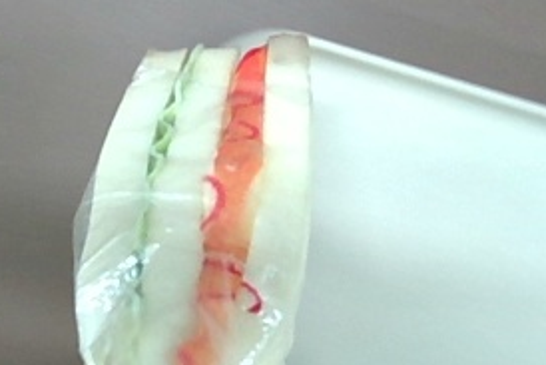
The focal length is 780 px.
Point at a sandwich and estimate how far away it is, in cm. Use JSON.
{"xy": [198, 226], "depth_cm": 15.4}
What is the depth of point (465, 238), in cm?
29.8
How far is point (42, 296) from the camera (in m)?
0.295
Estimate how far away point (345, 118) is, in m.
0.291
